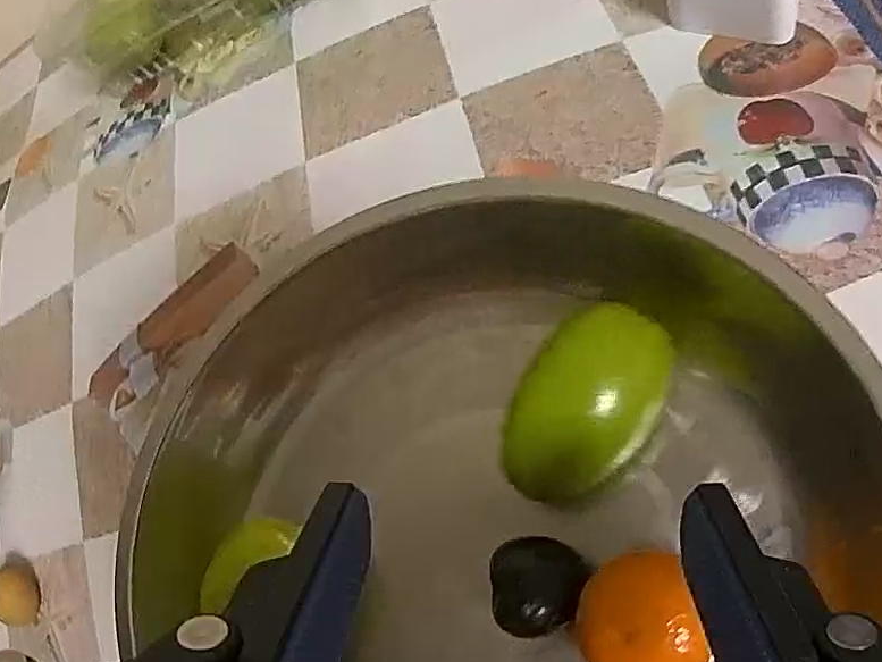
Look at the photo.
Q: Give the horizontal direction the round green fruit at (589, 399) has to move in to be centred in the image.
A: left
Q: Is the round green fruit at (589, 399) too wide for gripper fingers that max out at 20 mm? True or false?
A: true
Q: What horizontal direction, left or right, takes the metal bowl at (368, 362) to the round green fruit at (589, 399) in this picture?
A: right
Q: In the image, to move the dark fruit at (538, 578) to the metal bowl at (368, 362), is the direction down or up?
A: up
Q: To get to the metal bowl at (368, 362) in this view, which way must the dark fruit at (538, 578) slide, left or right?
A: left
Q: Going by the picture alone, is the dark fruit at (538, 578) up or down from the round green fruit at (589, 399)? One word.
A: down
